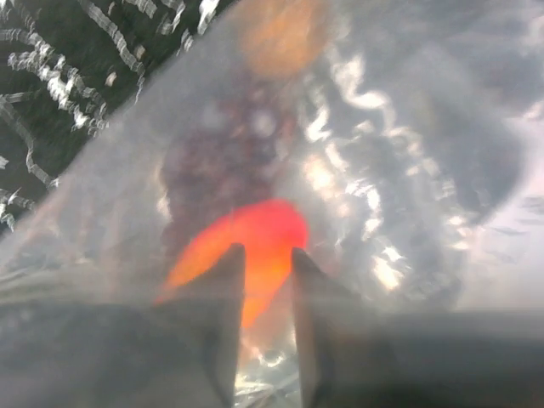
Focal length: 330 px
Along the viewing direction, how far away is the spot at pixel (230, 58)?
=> 23.0 centimetres
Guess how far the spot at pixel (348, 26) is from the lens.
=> 23.2 centimetres
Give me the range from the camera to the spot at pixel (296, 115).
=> 25.3 centimetres
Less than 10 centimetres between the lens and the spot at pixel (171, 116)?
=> no
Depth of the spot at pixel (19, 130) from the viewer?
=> 23.0 centimetres
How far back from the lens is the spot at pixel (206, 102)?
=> 23.8 centimetres
